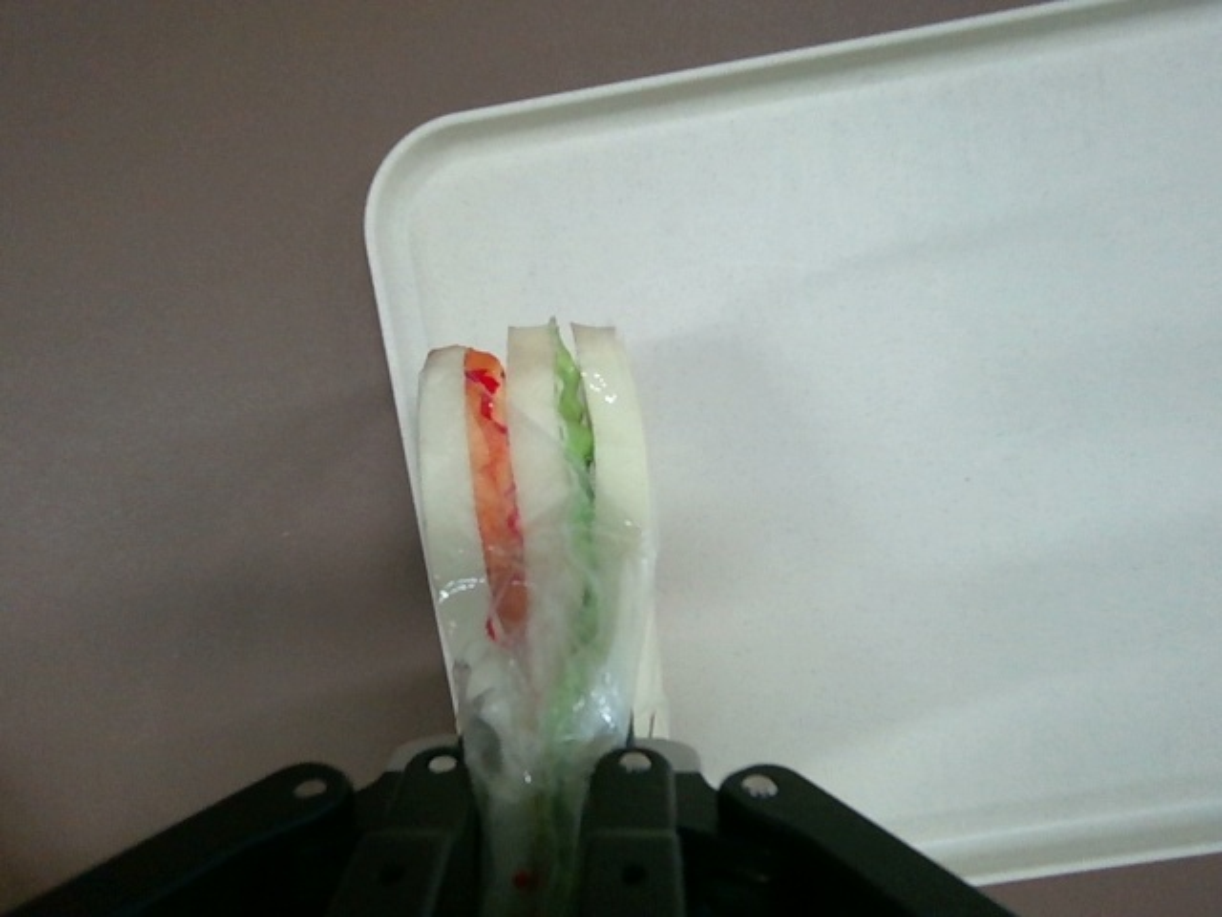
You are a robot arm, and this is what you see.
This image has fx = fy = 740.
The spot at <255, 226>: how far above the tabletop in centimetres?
0.0
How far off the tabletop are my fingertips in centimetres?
8.4
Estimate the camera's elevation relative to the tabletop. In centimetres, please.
24.3
